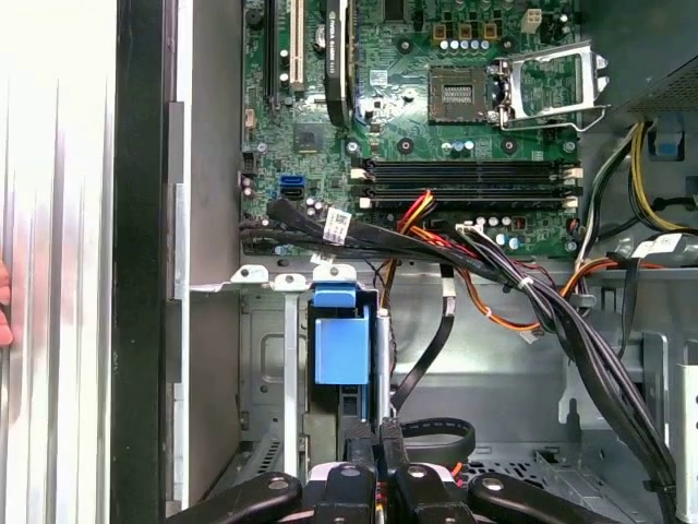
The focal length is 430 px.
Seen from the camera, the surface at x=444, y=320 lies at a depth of 266 millimeters.
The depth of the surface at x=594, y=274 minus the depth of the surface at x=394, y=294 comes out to -45 millimeters.
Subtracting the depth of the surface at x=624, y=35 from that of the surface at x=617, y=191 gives 49 millimeters.
